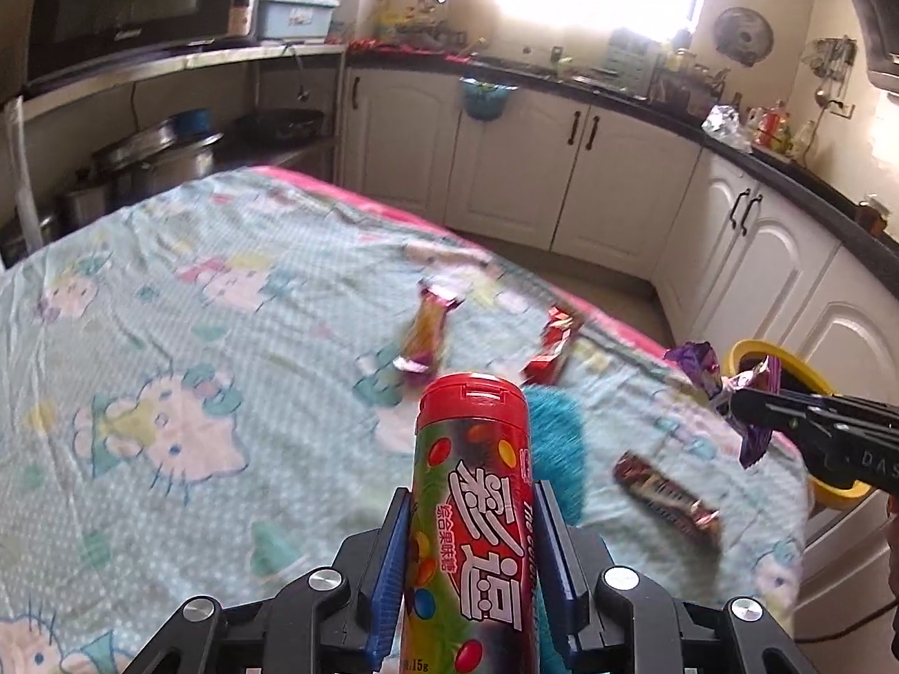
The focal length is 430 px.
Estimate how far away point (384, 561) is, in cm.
8.8
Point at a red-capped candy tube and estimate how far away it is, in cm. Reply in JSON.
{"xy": [471, 547], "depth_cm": 9.5}
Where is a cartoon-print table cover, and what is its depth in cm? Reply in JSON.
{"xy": [123, 375], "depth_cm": 21.8}
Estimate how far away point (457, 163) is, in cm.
132.7
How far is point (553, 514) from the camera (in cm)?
10.1
